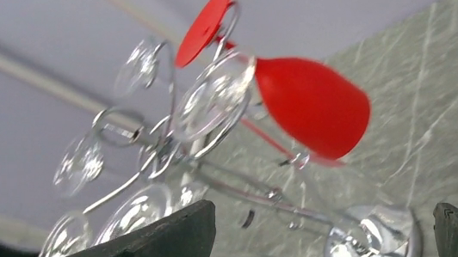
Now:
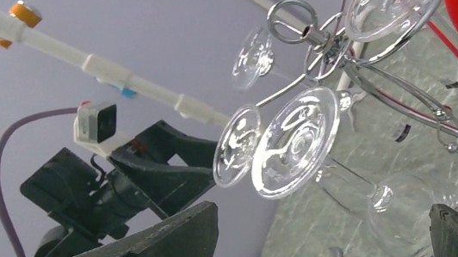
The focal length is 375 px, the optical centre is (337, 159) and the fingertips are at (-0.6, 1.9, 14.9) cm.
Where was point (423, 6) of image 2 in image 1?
[235, 110]
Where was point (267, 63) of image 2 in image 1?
[95, 167]
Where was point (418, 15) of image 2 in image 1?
[233, 115]
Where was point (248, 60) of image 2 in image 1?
[73, 166]
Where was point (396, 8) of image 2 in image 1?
[214, 111]
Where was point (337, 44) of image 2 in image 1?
[168, 144]
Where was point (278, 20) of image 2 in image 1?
[107, 124]
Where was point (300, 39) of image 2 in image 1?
[129, 142]
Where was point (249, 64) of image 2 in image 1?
[74, 169]
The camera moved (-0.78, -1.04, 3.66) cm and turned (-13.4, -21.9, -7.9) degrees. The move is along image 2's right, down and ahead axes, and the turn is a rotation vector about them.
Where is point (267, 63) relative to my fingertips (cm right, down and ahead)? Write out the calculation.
Same point in image 1: (95, 167)
Lens distortion: small
Corrected for the turn = (95, 167) rotated by (13.4, 21.9, 7.9) degrees = (267, 62)
Disparity in y = 62 − 63 = -1 px, too small to triangulate
Estimated depth ≈ 34.1 cm
Right of the camera = (x − centre x) × depth ÷ focal length = (267 − 337) × 34.1 ÷ 375 = -6.4 cm
Down from the camera = (y − centre y) × depth ÷ focal length = (63 − 159) × 34.1 ÷ 375 = -8.7 cm
Offset = (right, down, depth) − fingertips = (-6.4, -8.7, 34.1) − (-0.6, 1.9, 14.9) = (-5.8, -10.6, 19.2) cm
Is that point where the fingertips would close? no
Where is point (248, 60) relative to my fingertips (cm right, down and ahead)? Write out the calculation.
Same point in image 1: (73, 166)
Lens distortion: small
Corrected for the turn = (73, 166) rotated by (13.4, 21.9, 7.9) degrees = (251, 60)
Disparity in x = 251 − 248 = 3 px, too small to triangulate
Estimated depth ≈ 35.7 cm
Right of the camera = (x − centre x) × depth ÷ focal length = (248 − 337) × 35.7 ÷ 375 = -8.5 cm
Down from the camera = (y − centre y) × depth ÷ focal length = (60 − 159) × 35.7 ÷ 375 = -9.4 cm
Offset = (right, down, depth) − fingertips = (-8.5, -9.4, 35.7) − (-0.6, 1.9, 14.9) = (-7.9, -11.3, 20.8) cm
Is that point where the fingertips would close? no
